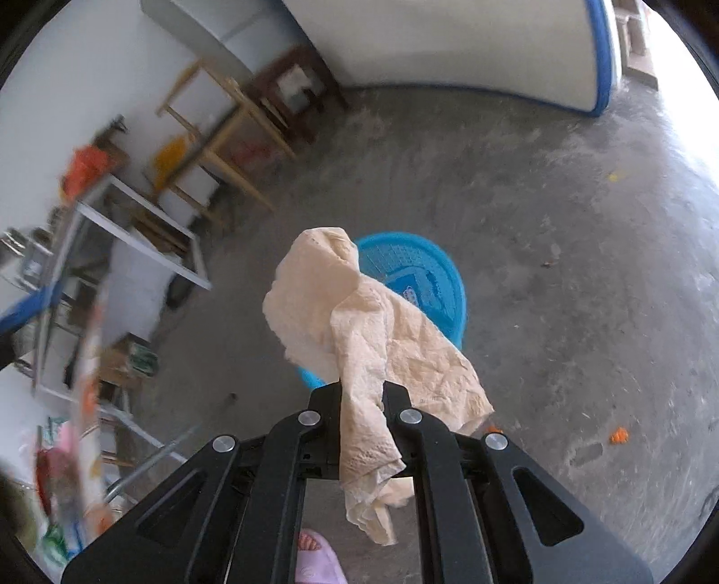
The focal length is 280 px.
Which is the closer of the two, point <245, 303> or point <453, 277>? Point <453, 277> is closest.
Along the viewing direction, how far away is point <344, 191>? Looks like 834 millimeters.
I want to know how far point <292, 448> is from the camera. That's 67 millimeters.
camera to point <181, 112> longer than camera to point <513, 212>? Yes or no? yes
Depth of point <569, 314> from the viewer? It's 376 millimeters away.
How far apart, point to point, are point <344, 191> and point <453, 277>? I'd say 623 millimeters.
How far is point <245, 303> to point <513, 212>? The distance is about 820 millimeters.
